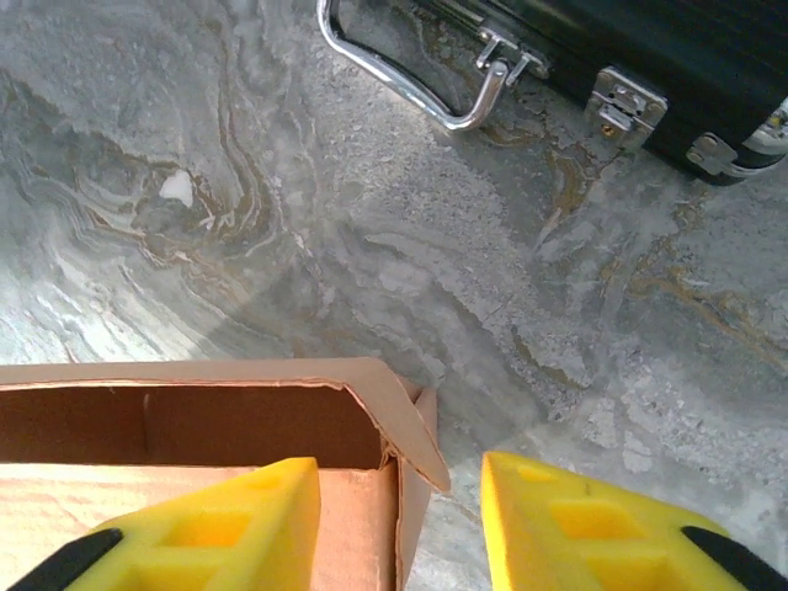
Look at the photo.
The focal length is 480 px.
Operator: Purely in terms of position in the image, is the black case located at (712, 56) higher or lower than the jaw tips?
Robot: Higher.
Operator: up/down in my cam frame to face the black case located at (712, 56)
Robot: Up.
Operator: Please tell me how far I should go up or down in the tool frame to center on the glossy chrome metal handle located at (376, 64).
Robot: 7.4 centimeters up.
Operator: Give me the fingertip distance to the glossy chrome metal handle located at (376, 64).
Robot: 19.8 centimeters.
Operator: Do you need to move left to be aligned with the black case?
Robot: No.
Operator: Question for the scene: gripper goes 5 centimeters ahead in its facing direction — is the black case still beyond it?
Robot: Yes.
